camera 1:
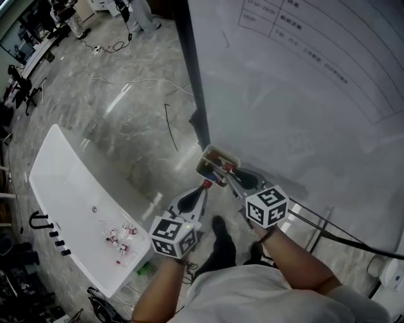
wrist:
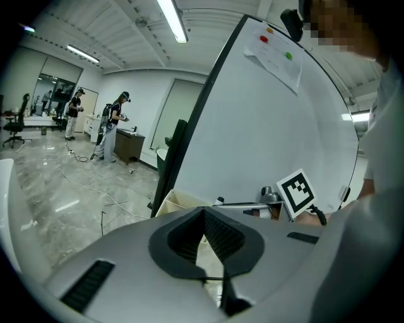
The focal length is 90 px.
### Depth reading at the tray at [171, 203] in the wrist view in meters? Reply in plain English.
Its depth is about 0.20 m.

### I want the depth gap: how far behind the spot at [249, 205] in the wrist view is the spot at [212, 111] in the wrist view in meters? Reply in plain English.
It's 0.05 m farther away.

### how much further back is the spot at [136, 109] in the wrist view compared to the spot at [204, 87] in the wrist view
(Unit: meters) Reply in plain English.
I'd say 2.11 m.

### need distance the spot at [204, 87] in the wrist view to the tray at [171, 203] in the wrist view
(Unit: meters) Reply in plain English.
Around 0.28 m.

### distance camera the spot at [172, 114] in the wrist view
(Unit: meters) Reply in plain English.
Roughly 2.23 m from the viewpoint.

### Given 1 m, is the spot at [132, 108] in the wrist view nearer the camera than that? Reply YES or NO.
NO

